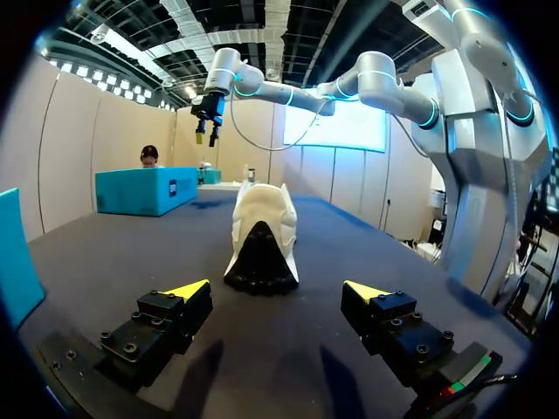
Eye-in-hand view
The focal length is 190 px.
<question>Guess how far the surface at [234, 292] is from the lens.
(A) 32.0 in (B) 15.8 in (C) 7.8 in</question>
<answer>C</answer>
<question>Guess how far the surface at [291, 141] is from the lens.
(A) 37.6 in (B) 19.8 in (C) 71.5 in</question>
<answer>C</answer>
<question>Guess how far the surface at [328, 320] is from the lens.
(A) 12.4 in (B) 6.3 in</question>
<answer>B</answer>
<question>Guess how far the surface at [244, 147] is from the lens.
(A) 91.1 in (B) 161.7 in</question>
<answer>A</answer>
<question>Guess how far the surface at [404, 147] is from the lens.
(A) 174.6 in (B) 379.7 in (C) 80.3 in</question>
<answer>C</answer>
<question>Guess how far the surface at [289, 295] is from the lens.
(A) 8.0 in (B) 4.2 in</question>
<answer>A</answer>
